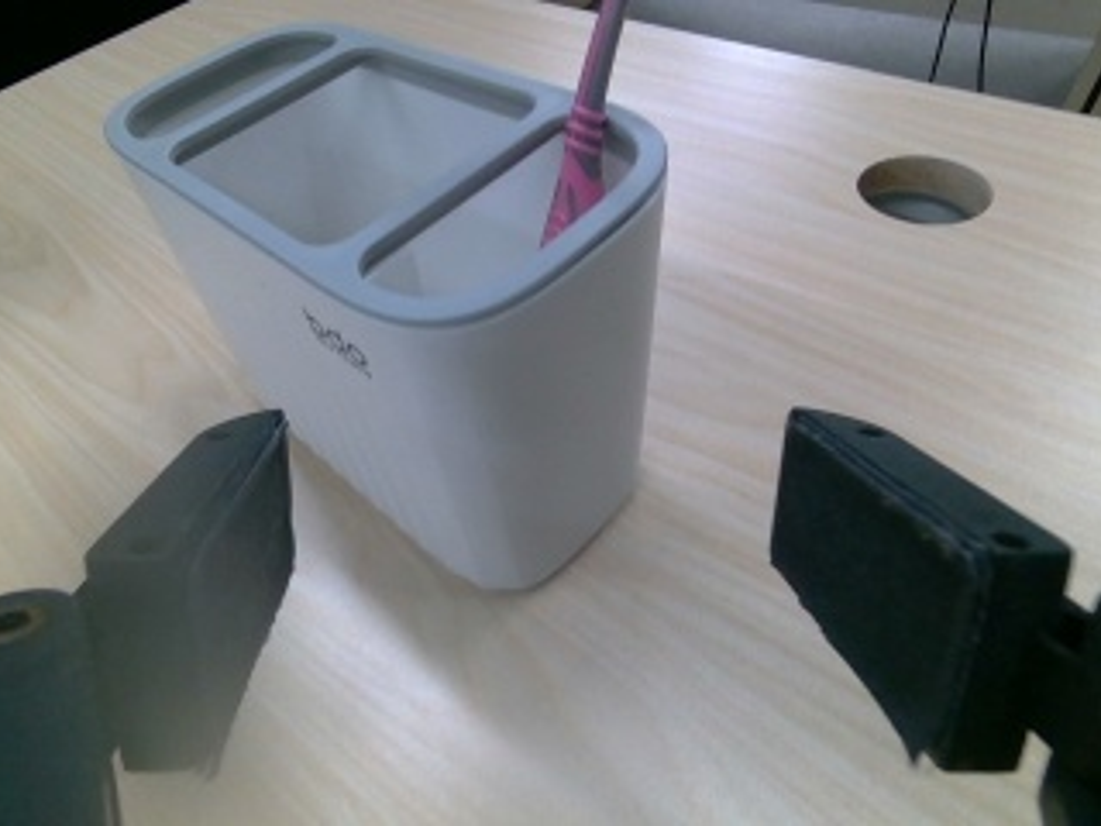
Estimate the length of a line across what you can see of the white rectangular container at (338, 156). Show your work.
True size ≈ 16.5 cm
Edges: (218, 52), (639, 428)
Size in pixels = sqrt((639 - 218)^2 + (428 - 52)^2) = 564 px
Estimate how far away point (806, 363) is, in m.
0.26
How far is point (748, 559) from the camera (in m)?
0.21
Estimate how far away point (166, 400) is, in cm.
29.4
